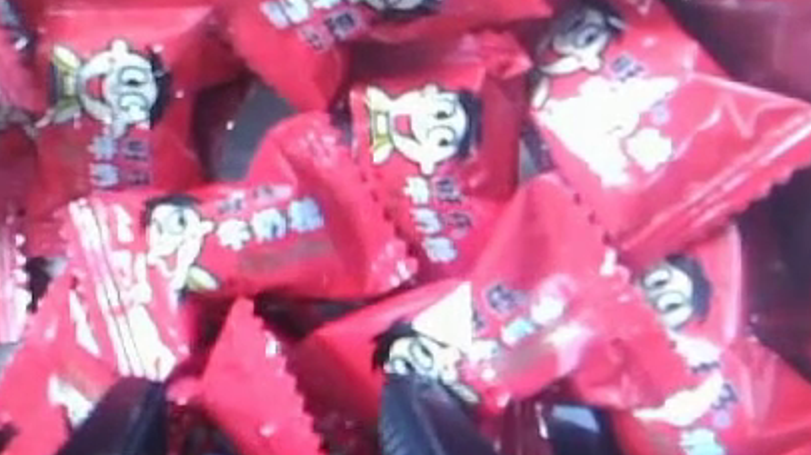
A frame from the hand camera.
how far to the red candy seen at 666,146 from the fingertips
About 0.061 m from the red candy seen at 666,146.
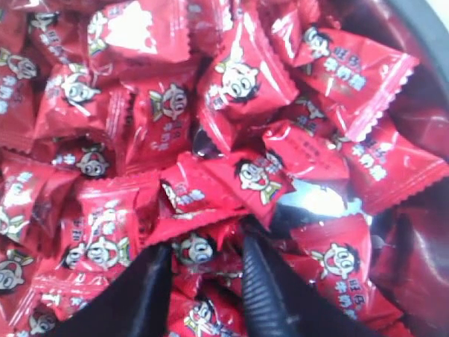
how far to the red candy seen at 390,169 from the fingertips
About 0.068 m from the red candy seen at 390,169.
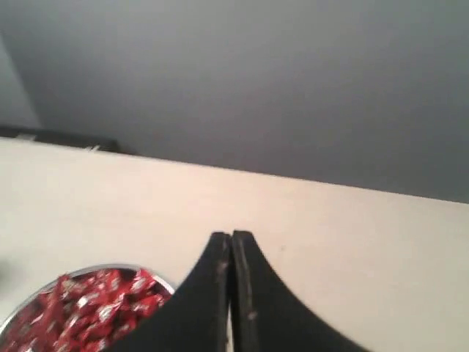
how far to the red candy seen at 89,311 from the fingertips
About 0.406 m from the red candy seen at 89,311.
